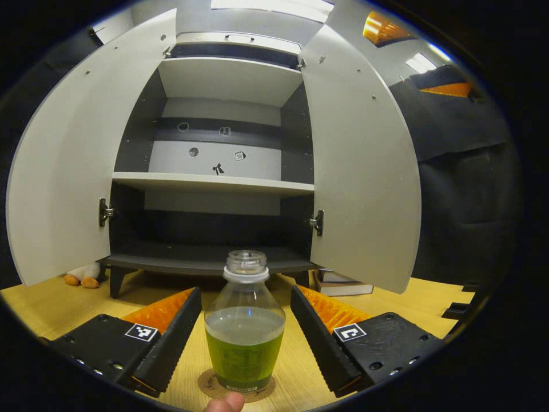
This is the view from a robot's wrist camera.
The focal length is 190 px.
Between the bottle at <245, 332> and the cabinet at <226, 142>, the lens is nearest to the bottle.
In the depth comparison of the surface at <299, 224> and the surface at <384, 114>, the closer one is the surface at <384, 114>.
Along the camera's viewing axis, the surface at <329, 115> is 359mm out.
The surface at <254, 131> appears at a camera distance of 642mm.
